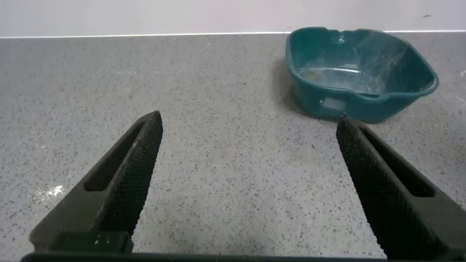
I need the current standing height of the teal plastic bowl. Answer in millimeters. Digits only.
76
